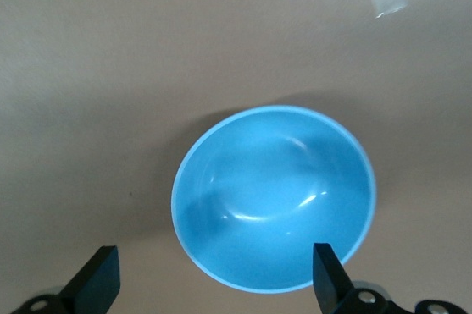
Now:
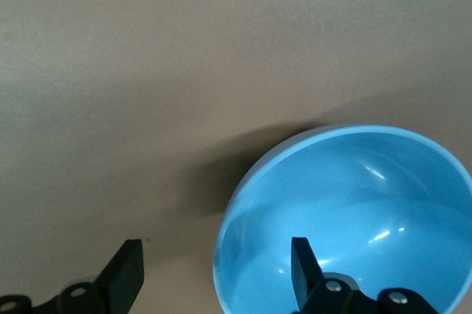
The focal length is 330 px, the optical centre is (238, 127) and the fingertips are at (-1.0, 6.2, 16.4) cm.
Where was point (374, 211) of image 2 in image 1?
[304, 179]
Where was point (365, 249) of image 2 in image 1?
[297, 208]
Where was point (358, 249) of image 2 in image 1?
[292, 209]
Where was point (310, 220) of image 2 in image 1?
[255, 184]
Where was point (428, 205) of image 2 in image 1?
[340, 173]
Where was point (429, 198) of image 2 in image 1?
[340, 168]
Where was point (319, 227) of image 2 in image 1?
[262, 190]
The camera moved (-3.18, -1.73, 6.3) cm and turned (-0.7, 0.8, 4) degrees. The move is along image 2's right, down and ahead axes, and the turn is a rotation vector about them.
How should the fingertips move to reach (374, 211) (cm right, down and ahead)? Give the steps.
Same point in image 1: (304, 179)
Lens distortion: small
Without the rotation = (304, 179) rotated by (0.7, -0.8, -4) degrees = (302, 170)
Disparity in x = 302 - 374 = -72 px
Pixels from centre = 302 - 238 = 64 px
Depth = (focal length · move right - pixels from centre · move ahead) / disparity = (330 · (-3.18) - 64 · 6.3) / (-72) = (-1049.4 - 403.2) / (-72) = -1452.6 / (-72) = 20.2 cm
Right of the camera = (x - centre x) · depth / focal length = (374 - 238) · 20.2 / 330 = 8.3 cm
Down from the camera = (y - centre y) · depth / focal length = (211 - 127) · 20.2 / 330 = 5.1 cm
Offset = (right, down, depth) - fingertips = (8.3, 5.1, 20.2) - (-1.0, 6.2, 16.4) = (9.3, -1.1, 3.8) cm
Would closing now pinch that exact spot? no
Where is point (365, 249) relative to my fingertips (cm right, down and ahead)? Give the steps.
Same point in image 1: (297, 208)
Lens distortion: small
Without the rotation = (297, 208) rotated by (0.7, -0.8, -4) degrees = (297, 199)
Disparity in x = 297 - 365 = -68 px
Pixels from centre = 297 - 238 = 59 px
Depth = (focal length · move right - pixels from centre · move ahead) / disparity = (330 · (-3.18) - 59 · 6.3) / (-68) = (-1049.4 - 371.7) / (-68) = -1421.1 / (-68) = 20.9 cm
Right of the camera ≈ 8.2 cm
Down from the camera ≈ 7.8 cm
Offset = (right, down, depth) - fingertips = (8.2, 7.8, 20.9) - (-1.0, 6.2, 16.4) = (9.2, 1.6, 4.5) cm
Would closing now pinch that exact spot? no
